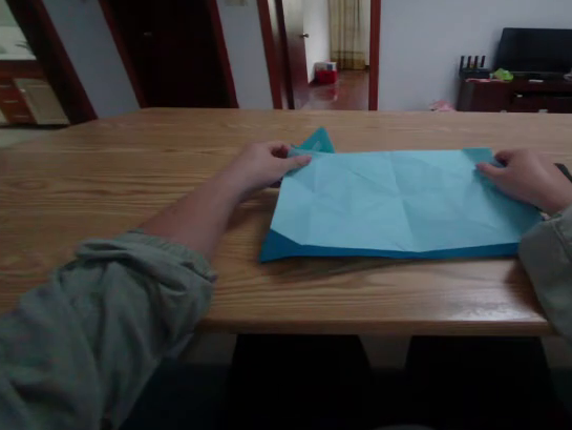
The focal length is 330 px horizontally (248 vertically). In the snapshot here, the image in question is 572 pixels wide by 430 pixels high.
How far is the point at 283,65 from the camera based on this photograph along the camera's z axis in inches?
98.07

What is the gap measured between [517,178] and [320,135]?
1.079 ft

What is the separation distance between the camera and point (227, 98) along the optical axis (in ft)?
8.572

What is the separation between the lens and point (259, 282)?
34.5 cm

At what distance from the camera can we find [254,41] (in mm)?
2193

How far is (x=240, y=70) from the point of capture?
240.6 centimetres

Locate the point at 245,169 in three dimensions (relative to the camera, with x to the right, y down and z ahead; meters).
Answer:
(-0.045, -0.069, 0.388)

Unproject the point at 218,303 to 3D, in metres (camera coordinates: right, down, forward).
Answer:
(-0.051, 0.093, 0.331)

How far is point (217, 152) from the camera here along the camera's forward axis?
0.636 m

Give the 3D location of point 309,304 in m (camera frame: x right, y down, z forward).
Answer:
(0.023, 0.095, 0.311)

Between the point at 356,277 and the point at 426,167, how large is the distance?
20.9 cm

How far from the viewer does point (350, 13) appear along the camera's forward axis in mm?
4309

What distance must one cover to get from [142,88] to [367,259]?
3041mm

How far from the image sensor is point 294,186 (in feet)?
1.345

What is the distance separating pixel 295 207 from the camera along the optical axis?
0.380 m
